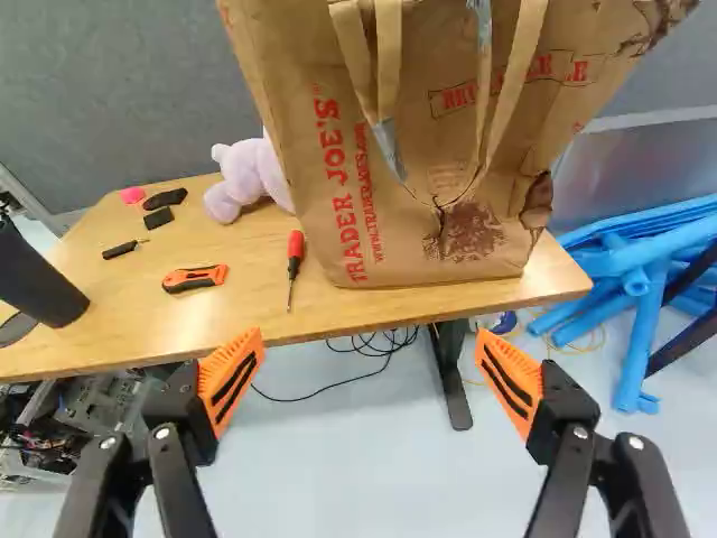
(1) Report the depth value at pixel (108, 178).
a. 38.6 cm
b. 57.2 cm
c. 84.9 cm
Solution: c. 84.9 cm
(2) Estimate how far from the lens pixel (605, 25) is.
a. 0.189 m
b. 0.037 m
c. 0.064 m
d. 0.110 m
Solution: a. 0.189 m
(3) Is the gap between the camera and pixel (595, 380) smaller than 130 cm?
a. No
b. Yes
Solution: b. Yes
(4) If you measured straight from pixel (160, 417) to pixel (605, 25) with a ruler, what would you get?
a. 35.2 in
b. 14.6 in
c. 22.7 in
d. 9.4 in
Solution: b. 14.6 in
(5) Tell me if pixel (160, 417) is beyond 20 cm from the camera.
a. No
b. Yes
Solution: a. No
